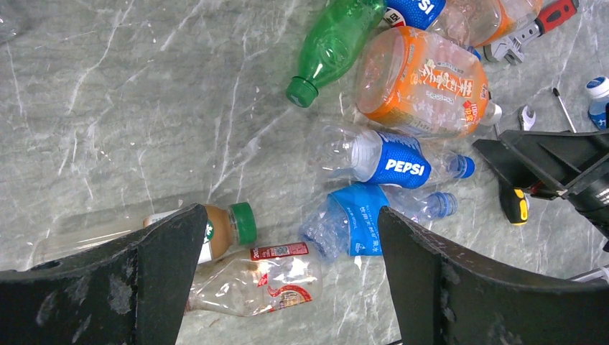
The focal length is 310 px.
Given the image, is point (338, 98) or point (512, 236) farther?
point (512, 236)

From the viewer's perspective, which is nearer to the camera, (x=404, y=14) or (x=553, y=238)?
(x=404, y=14)

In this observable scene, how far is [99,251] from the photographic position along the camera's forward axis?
88 mm

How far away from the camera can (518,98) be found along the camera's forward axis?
0.483 m

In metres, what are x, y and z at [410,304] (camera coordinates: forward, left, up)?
(0.104, -0.036, -0.044)

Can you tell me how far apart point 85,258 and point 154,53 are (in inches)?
10.94

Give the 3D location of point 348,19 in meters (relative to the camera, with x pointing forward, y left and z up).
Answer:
(0.322, -0.047, 0.161)

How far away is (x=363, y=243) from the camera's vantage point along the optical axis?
327mm

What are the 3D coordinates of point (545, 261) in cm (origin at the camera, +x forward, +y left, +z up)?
(49.2, -38.8, -14.0)

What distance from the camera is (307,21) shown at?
0.362m

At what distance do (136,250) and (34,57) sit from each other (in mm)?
290

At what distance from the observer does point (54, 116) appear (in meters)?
0.274

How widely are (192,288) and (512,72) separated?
1.773ft

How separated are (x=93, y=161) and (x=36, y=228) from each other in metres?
0.073

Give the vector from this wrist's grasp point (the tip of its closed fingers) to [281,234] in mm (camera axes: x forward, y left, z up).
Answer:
(193, 19, -49)

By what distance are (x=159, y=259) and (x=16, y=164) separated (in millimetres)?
260

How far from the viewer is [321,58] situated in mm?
315

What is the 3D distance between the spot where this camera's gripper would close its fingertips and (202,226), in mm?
42

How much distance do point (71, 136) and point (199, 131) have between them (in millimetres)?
111

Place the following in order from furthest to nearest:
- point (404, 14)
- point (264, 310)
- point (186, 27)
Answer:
1. point (404, 14)
2. point (186, 27)
3. point (264, 310)

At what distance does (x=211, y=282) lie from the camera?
27.8 cm

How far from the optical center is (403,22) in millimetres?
373

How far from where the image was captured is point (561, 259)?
50.5cm

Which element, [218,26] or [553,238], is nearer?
[218,26]

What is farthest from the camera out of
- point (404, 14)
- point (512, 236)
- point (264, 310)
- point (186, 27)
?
point (512, 236)

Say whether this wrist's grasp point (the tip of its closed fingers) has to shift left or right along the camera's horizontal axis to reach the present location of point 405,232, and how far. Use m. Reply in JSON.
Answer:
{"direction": "right", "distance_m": 0.042}

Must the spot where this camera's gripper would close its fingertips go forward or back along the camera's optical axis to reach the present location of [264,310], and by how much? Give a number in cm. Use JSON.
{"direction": "forward", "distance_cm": 13.6}
